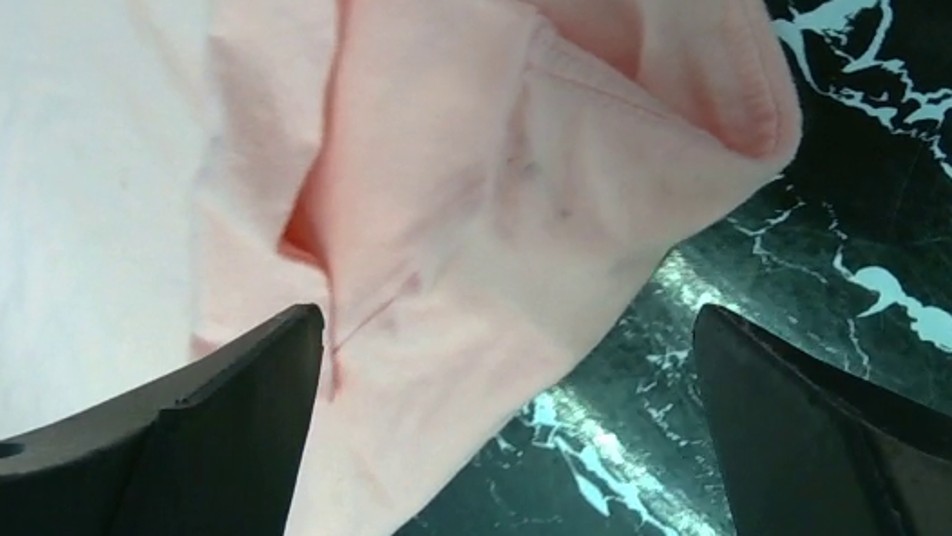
[request] How far are the fingers' ends from the cloth @ (431, 60)?
(1) 182 millimetres
(2) 86 millimetres
(3) 383 millimetres
[reply] (2) 86 millimetres
